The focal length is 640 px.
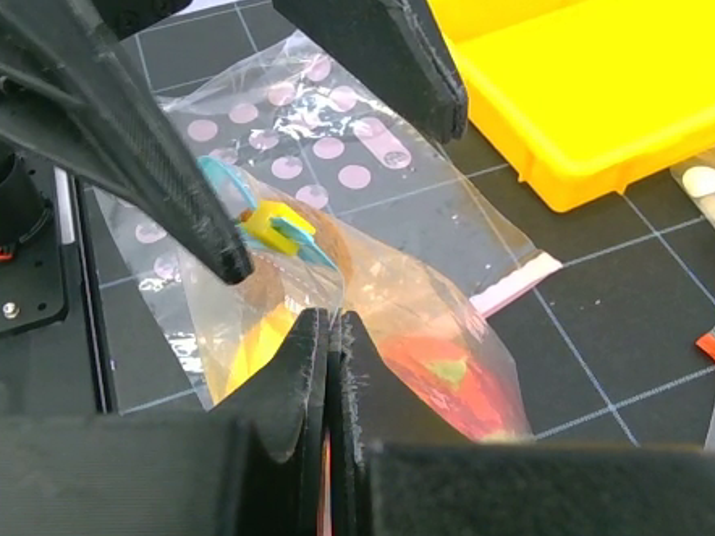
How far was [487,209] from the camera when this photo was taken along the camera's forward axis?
0.485 metres

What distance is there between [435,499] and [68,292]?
0.463 metres

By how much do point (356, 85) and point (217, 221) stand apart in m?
0.485

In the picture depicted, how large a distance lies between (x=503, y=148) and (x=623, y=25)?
23.1 cm

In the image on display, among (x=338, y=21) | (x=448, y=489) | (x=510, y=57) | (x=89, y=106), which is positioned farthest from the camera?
(x=510, y=57)

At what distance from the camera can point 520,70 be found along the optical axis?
578mm

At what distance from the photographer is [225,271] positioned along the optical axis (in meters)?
0.110

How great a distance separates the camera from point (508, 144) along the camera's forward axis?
49.0 centimetres

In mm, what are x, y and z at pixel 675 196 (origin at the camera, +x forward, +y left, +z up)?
(488, -243, 55)

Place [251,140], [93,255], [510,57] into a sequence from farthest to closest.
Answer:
[510,57]
[251,140]
[93,255]

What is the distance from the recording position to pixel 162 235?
1.565 ft

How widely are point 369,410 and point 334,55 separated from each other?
8.9 centimetres

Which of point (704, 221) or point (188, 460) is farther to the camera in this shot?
point (704, 221)

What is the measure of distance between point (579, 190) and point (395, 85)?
35.9cm

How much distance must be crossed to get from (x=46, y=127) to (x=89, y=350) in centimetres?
31.8

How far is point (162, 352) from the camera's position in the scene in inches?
16.55

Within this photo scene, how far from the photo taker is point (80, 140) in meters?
0.130

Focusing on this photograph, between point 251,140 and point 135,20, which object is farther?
point 251,140

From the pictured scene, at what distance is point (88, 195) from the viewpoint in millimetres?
505

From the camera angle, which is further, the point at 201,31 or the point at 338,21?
the point at 201,31

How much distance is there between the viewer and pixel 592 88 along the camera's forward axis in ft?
1.837

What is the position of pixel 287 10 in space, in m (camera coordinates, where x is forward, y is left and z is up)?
(0.150, 0.017, 0.062)

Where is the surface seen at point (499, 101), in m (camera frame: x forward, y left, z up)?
(0.468, -0.104, 0.123)
